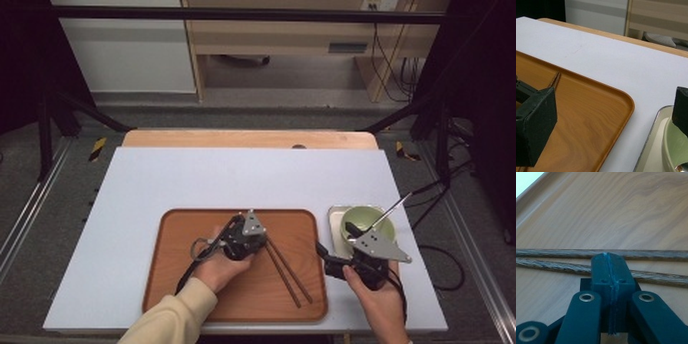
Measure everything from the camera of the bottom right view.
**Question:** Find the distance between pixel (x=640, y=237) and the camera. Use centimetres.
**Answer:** 12.9 cm

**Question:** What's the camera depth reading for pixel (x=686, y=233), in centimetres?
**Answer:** 13.0 cm

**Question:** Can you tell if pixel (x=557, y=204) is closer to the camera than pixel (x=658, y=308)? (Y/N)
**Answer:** N

